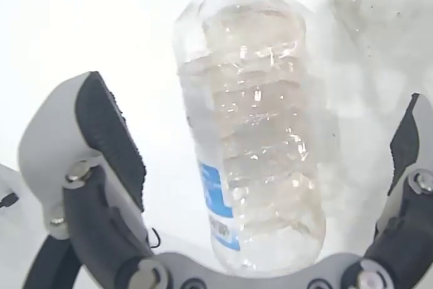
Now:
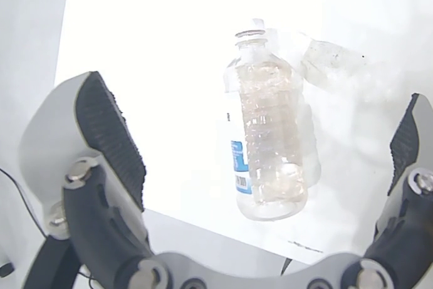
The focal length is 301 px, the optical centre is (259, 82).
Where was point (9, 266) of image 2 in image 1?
[12, 196]
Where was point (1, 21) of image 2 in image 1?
out of view
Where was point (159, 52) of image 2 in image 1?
out of view
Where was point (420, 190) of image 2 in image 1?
on the gripper
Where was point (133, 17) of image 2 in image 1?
out of view
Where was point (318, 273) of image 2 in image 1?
on the gripper
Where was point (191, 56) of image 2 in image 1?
out of view
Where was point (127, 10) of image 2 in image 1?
out of view
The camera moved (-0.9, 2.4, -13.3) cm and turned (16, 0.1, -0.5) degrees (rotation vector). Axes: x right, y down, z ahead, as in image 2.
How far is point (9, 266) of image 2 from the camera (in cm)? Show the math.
Match in image 1: (12, 196)
Lens distortion: too large to triangulate
Depth by eye: about 117.5 cm
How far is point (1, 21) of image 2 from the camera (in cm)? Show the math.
Match in image 1: out of view, so can't triangulate
Depth by eye: about 120.3 cm
